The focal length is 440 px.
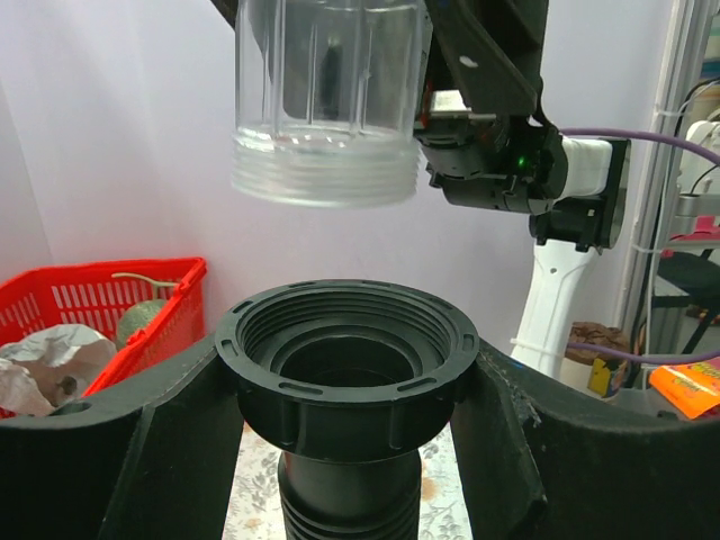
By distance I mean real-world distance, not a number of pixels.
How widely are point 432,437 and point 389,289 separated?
0.175 ft

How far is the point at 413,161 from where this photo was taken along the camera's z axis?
0.128 m

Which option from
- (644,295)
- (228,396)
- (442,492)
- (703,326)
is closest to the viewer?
(228,396)

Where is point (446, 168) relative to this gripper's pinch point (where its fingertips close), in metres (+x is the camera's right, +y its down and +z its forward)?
(0.062, -0.085, 0.132)

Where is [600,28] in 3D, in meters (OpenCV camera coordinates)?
(0.364, -0.358, 0.636)

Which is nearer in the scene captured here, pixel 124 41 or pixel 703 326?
pixel 124 41

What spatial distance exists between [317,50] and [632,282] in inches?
30.52

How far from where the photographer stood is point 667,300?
981 millimetres

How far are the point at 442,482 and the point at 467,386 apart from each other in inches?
21.65

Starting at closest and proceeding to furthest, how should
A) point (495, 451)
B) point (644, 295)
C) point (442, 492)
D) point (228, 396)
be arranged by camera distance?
point (495, 451)
point (228, 396)
point (442, 492)
point (644, 295)

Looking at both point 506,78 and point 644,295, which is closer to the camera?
point 506,78

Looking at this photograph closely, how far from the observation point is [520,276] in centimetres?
76.8

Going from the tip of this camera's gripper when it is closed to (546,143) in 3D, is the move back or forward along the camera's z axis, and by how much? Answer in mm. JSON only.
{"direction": "forward", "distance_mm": 125}

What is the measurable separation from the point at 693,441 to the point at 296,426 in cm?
6.9

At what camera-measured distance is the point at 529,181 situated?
0.921 ft

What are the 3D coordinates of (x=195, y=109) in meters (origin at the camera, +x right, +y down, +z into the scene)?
(-0.249, -0.263, 0.701)

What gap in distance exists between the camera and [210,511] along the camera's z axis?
0.104 metres

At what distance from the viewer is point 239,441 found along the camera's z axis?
0.131 metres

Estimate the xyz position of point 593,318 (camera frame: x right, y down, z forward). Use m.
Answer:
(0.429, 0.079, 0.775)

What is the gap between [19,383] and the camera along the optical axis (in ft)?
1.960

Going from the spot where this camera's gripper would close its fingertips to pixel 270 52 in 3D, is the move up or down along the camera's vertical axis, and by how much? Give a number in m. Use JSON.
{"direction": "up", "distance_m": 0.075}

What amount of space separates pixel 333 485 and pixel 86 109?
2.650ft

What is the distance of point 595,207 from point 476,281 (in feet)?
1.038

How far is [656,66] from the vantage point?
64.7cm

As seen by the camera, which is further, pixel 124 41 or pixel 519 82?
pixel 124 41

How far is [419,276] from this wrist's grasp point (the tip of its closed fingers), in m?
0.640

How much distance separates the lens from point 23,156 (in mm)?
748
